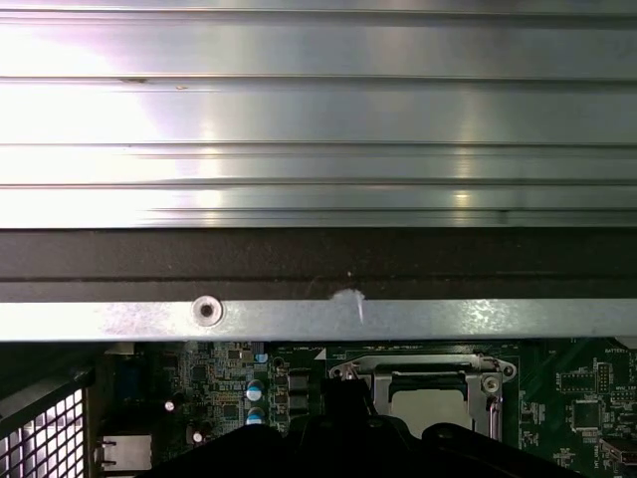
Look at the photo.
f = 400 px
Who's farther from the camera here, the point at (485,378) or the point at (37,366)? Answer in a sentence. The farther one is the point at (485,378).
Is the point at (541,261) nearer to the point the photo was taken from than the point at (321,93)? Yes.
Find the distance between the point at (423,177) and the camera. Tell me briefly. Somewhere near 23.9 cm.
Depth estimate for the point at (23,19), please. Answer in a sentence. Its depth is about 22.7 cm.
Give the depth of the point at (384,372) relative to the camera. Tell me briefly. Looks like 21.0 cm.
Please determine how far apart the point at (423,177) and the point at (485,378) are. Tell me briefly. Around 11.9 cm.
